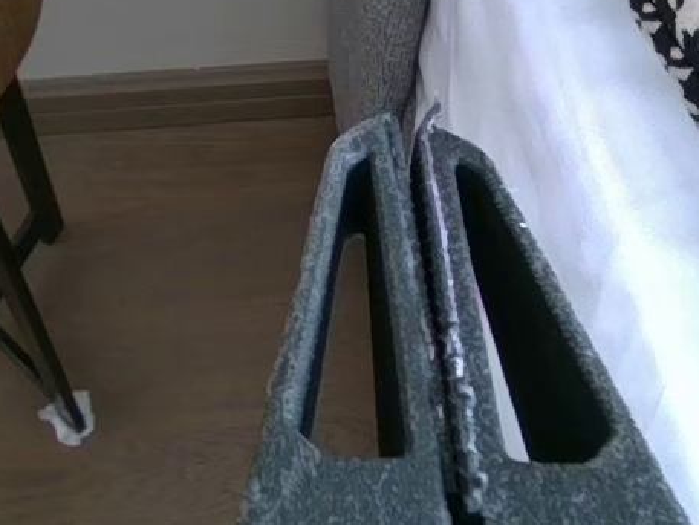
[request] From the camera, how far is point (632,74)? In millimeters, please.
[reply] 290 mm from the camera.
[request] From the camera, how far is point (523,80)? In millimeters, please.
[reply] 350 mm from the camera.
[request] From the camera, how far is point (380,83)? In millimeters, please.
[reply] 572 mm from the camera.
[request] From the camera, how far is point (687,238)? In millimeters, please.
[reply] 271 mm from the camera.
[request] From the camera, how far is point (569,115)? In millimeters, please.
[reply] 311 mm from the camera.
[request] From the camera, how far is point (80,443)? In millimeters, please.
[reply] 833 mm from the camera.
